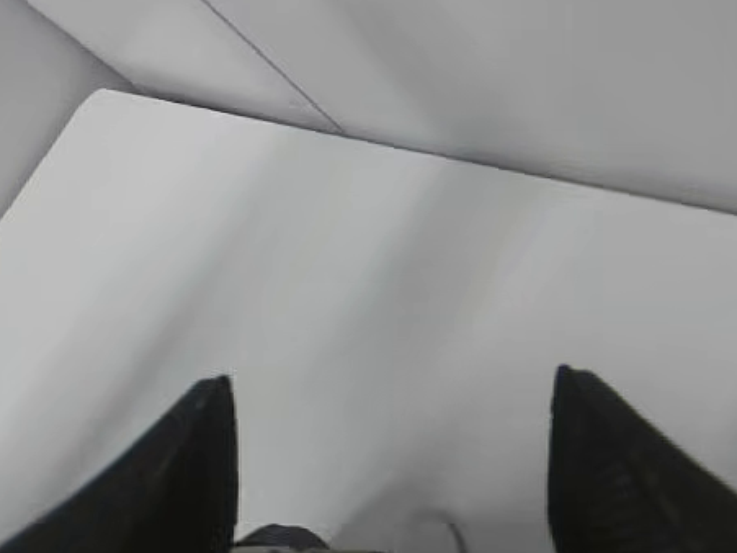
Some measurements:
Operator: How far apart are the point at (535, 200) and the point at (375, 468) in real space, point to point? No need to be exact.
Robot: 0.13 m
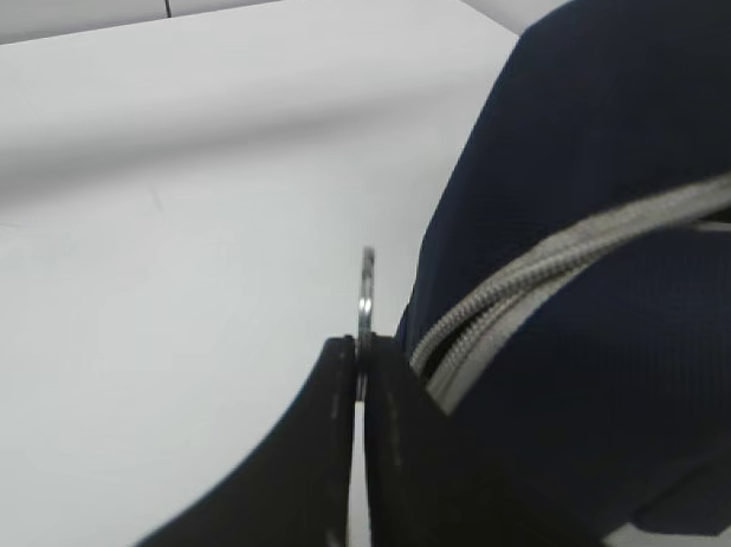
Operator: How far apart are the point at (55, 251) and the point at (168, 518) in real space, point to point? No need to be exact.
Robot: 0.20 m
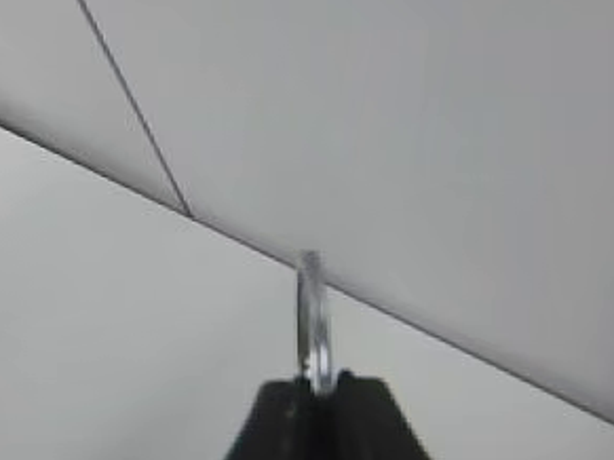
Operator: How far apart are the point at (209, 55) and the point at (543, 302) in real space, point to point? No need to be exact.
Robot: 0.14 m
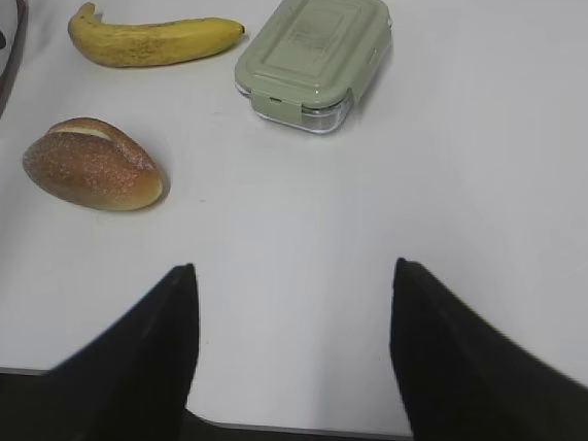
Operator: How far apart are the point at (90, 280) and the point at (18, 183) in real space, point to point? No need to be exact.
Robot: 0.13 m
